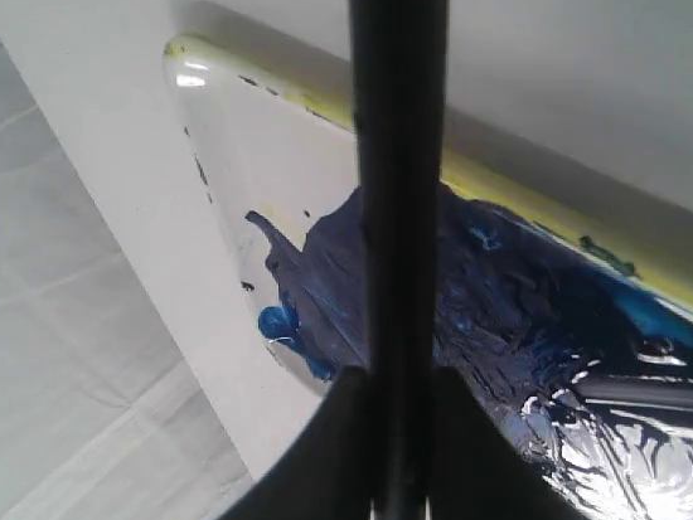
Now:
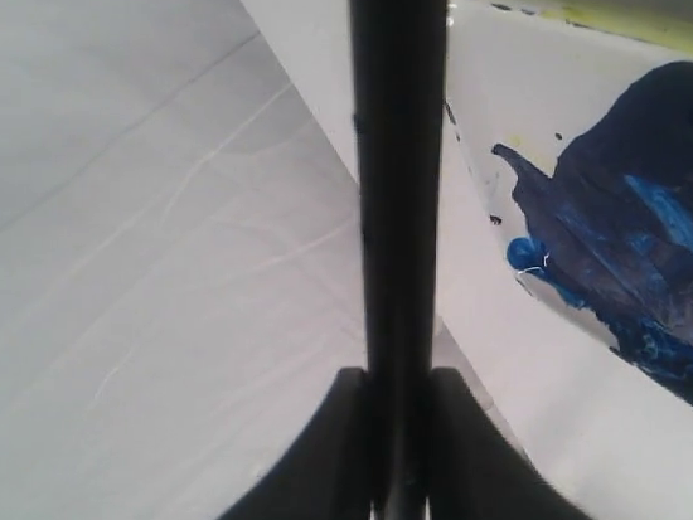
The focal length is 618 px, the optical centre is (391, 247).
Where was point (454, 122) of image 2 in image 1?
[206, 183]
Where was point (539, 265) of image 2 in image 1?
[290, 335]
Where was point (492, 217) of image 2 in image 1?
[244, 283]
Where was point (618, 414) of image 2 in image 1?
hidden
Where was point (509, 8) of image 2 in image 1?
[256, 83]
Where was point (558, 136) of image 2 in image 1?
[307, 213]
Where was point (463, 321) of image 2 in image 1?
[218, 384]
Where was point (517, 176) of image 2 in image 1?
[270, 246]
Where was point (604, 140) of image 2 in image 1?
[345, 224]
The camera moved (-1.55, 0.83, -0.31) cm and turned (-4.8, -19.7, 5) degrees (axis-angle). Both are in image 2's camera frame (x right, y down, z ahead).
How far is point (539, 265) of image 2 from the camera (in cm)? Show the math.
Same point in image 1: (290, 335)
Lens distortion: small
Corrected for the turn = (290, 335) rotated by (4.8, 19.7, -5) degrees = (510, 282)
Disparity in x = 510 - 539 = -29 px
Pixels from centre = 510 - 391 = 119 px
Depth = (focal length · move right - pixels from centre · move ahead) / disparity = (618 · (-1.55) - 119 · (-0.31)) / (-29) = (-957.9 - (-36.89)) / (-29) = -921.01 / (-29) = 31.8 cm
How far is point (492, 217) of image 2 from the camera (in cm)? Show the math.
Same point in image 1: (244, 283)
Lens distortion: small
Corrected for the turn = (244, 283) rotated by (4.8, 19.7, -5) degrees = (461, 234)
Disparity in x = 461 - 492 = -31 px
Pixels from centre = 461 - 391 = 70 px
Depth = (focal length · move right - pixels from centre · move ahead) / disparity = (618 · (-1.55) - 70 · (-0.31)) / (-31) = (-957.9 - (-21.7)) / (-31) = -936.2 / (-31) = 30.2 cm
